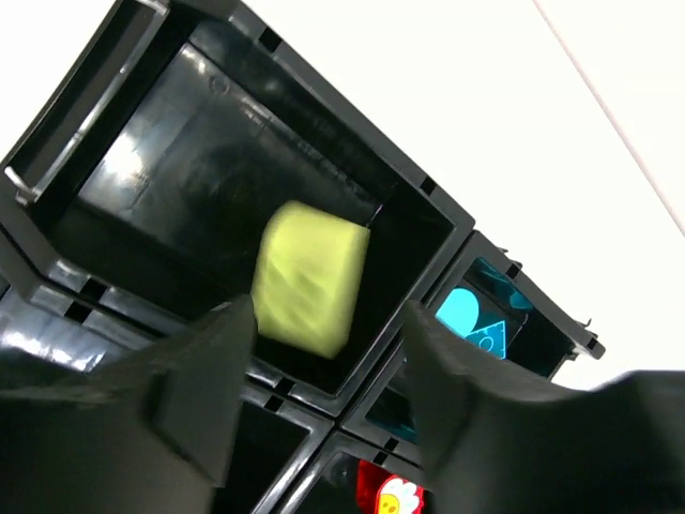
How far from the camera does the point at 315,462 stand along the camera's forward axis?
0.676 ft

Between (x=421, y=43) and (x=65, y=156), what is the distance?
0.203 metres

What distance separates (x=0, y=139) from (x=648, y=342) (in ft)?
1.729

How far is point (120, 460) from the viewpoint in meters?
0.062

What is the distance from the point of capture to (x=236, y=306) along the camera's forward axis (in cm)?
13.1

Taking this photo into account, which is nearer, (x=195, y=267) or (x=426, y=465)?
(x=426, y=465)

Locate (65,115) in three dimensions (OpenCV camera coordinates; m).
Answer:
(-0.113, -0.060, 0.170)

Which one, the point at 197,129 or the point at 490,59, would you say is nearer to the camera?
the point at 197,129

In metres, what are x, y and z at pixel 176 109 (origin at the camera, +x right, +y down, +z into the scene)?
(-0.086, -0.078, 0.217)

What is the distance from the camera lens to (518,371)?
85 millimetres

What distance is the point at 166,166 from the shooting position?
0.222 meters

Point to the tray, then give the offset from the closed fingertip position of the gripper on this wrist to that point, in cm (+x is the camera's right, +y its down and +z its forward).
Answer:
[441, 218], offset (5.4, -3.7, 5.4)

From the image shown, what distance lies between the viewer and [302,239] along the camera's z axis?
18.8 centimetres

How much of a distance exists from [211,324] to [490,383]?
73mm

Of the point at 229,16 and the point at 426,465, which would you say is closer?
the point at 426,465

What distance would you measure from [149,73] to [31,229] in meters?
0.091

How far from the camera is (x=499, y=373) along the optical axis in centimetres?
8.1

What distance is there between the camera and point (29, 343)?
217 mm
